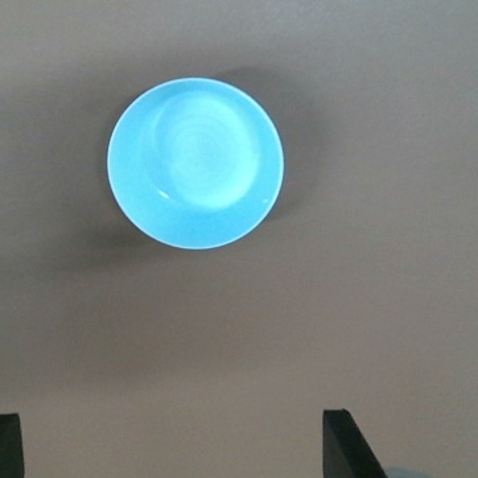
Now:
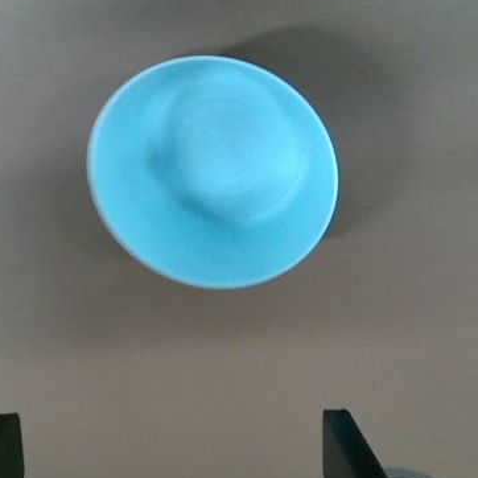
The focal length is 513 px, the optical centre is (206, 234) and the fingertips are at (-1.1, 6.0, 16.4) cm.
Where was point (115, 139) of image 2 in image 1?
[124, 141]
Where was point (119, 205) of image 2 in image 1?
[125, 190]
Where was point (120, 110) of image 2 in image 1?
[129, 120]
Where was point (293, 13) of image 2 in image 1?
[245, 57]
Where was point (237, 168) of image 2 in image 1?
[209, 167]
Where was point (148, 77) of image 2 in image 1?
[149, 95]
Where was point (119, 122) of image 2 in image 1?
[127, 129]
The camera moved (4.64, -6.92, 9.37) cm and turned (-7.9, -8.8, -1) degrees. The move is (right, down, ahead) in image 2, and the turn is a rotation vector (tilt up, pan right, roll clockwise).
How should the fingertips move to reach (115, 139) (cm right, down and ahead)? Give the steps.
In image 1: (124, 141)
Lens distortion: small
With the camera's turn undone = (124, 141) rotated by (7.9, 8.8, 1) degrees = (204, 66)
Shift in x = 204 - 115 = 89 px
Pixels from centre = 204 - 206 = -2 px
Depth = (focal length * move right - pixels from centre * move ahead) / shift = (513 * 4.64 - (-2) * 9.37) / 89 = (2380.32 - (-18.74)) / 89 = 2399.06 / 89 = 27.0 cm
Right of the camera = (x - centre x) * depth / focal length = (115 - 206) * 27.0 / 513 = -4.8 cm
Down from the camera = (y - centre y) * depth / focal length = (139 - 234) * 27.0 / 513 = -5.0 cm
From the fingertips = (right, down, depth) - fingertips = (-4.8, -5.0, 27.0) - (-1.1, 6.0, 16.4) = (-3.7, -11.0, 10.6) cm
Would the fingertips close on that exact spot? no
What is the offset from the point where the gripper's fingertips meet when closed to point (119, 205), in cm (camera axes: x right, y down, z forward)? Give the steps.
In image 1: (125, 190)
Lens distortion: small
With the camera's turn undone = (125, 190) rotated by (7.9, 8.8, 1) degrees = (205, 118)
Shift in y = 118 - 205 = -87 px
Pixels from centre = 118 - 234 = -116 px
Depth = (focal length * move down - pixels from centre * move ahead) / shift = (513 * (-6.92) - (-116) * 9.37) / (-87) = (-3549.96 - (-1086.92)) / (-87) = -2463.04 / (-87) = 28.3 cm
Right of the camera = (x - centre x) * depth / focal length = (119 - 206) * 28.3 / 513 = -4.8 cm
Down from the camera = (y - centre y) * depth / focal length = (205 - 234) * 28.3 / 513 = -1.6 cm
From the fingertips = (right, down, depth) - fingertips = (-4.8, -1.6, 28.3) - (-1.1, 6.0, 16.4) = (-3.7, -7.6, 11.9) cm
Would the fingertips close on that exact spot? no
